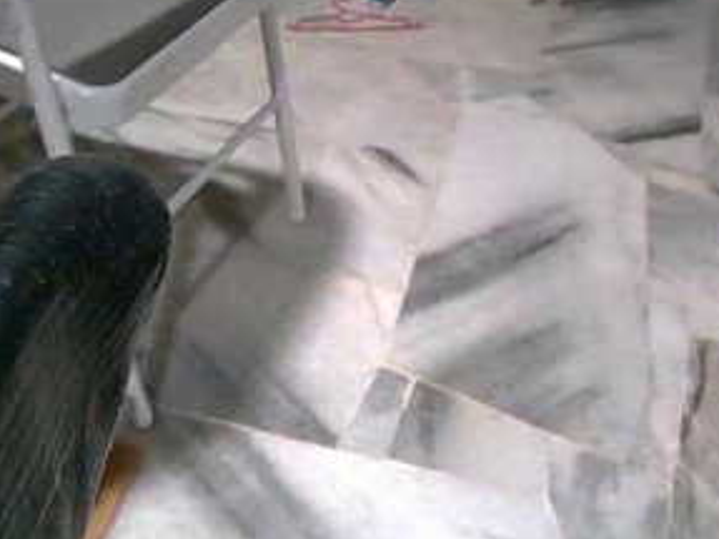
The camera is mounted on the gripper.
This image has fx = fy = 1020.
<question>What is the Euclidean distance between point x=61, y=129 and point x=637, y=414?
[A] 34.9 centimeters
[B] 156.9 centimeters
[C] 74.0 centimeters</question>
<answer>C</answer>
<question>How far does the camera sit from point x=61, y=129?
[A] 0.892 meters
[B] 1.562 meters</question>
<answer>A</answer>
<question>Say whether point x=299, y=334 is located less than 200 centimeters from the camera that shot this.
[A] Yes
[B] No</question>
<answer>A</answer>
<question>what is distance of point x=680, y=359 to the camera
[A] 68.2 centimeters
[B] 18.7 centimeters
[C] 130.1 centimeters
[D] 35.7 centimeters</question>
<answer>C</answer>
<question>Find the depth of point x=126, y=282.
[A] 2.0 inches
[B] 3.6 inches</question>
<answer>B</answer>
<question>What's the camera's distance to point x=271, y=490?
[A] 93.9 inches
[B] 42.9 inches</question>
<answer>B</answer>
